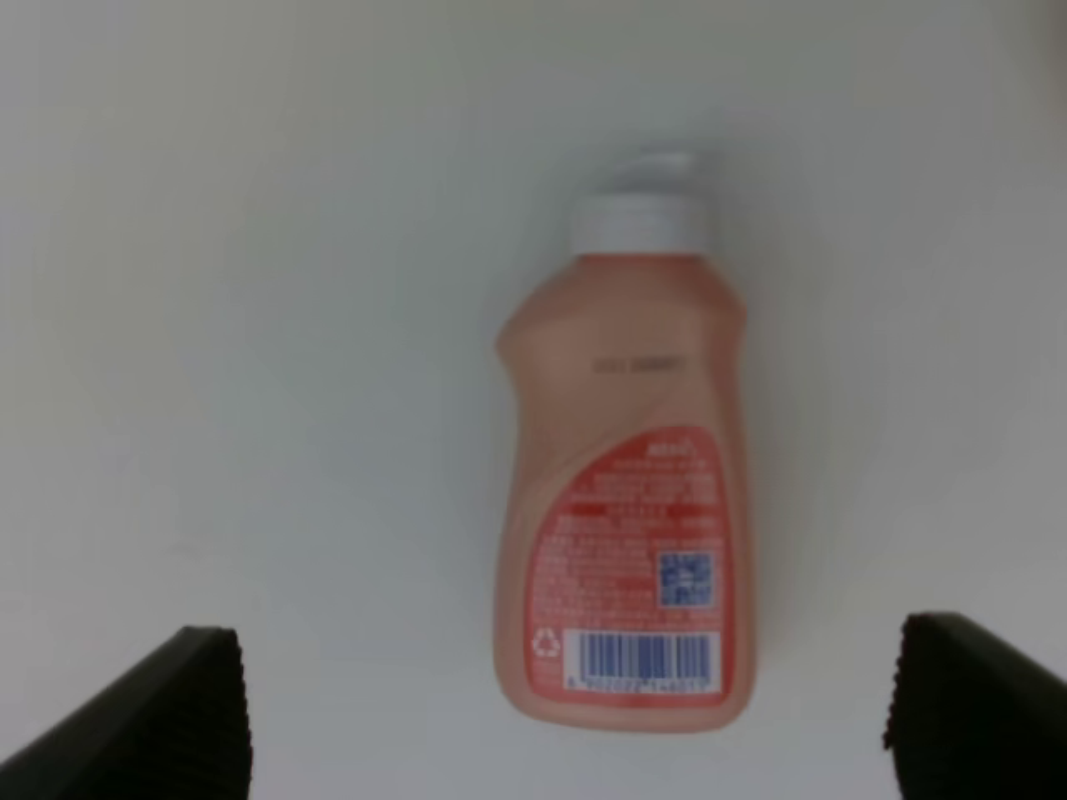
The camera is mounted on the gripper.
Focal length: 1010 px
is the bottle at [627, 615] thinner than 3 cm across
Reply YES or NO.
NO

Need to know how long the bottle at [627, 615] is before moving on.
about 0.126 m

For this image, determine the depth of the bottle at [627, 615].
about 0.208 m

